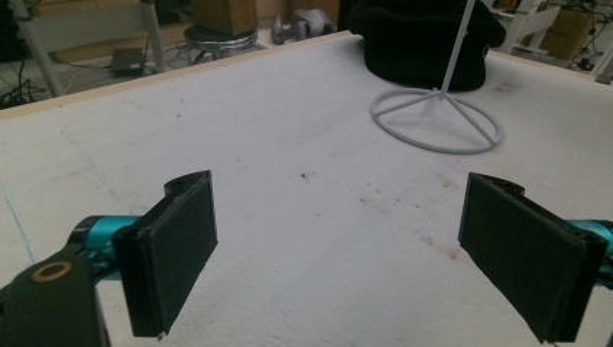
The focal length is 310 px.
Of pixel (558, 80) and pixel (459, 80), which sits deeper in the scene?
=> Pixel (558, 80)
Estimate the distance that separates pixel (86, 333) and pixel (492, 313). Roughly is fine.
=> 19 cm
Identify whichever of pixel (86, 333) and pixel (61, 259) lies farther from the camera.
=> Pixel (61, 259)
